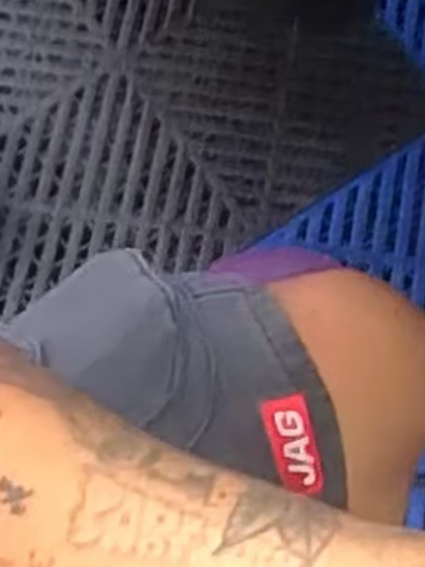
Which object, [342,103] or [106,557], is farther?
[342,103]

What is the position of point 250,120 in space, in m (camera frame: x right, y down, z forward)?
(0.033, -0.137, 0.881)

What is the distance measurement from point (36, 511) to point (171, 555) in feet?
0.120

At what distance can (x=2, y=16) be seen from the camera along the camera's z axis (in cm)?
93.7

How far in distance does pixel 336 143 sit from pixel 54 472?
0.636m

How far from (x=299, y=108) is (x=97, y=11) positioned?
0.679ft

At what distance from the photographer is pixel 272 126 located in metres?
0.880

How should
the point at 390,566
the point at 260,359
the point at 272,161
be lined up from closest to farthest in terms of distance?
the point at 390,566 < the point at 260,359 < the point at 272,161

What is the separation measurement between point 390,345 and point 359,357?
16 millimetres

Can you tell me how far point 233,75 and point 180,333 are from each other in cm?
51.0

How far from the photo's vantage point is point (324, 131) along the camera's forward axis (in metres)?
0.873

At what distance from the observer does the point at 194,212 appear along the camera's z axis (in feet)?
2.751

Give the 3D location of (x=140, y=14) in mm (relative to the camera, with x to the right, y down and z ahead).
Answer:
(-63, -238, 935)

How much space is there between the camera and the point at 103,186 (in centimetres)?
85.6

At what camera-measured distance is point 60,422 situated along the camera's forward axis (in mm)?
281

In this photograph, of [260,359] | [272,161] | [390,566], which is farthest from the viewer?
[272,161]

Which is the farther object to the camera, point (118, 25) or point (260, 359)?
point (118, 25)

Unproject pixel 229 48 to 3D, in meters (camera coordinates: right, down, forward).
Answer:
(0.015, -0.207, 0.925)

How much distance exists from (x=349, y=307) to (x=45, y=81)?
1.685ft

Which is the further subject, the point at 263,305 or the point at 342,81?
the point at 342,81

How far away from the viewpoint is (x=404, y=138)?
0.863 m

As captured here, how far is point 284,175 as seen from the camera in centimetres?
84.8

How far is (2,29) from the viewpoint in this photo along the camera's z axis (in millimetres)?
933
